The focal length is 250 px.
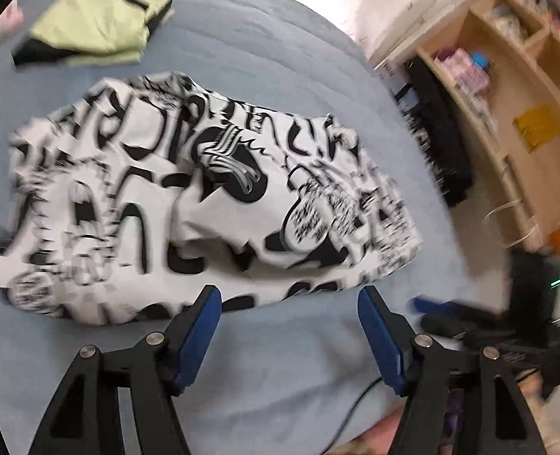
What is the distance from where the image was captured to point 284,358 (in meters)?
0.26

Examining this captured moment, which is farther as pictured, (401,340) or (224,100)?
(224,100)

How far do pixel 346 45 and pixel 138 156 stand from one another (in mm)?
1072

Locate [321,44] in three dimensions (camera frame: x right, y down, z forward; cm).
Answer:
(14.5, -65.8, 71.5)

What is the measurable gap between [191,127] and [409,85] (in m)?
1.31

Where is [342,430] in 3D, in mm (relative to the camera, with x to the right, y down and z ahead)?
(78, 262, 236)

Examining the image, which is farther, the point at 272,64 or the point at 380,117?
the point at 380,117

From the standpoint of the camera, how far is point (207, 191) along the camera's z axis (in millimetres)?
254

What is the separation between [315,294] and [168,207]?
0.686ft

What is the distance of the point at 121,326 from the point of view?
0.18 m

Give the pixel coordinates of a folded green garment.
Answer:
(93,21)

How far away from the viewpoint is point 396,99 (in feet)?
3.77

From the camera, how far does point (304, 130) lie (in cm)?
38.8

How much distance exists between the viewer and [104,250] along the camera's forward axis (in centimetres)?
19.4

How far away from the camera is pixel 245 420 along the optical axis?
0.20 meters

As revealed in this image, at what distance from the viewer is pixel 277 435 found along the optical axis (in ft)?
0.68

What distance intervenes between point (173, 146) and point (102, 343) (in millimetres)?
233
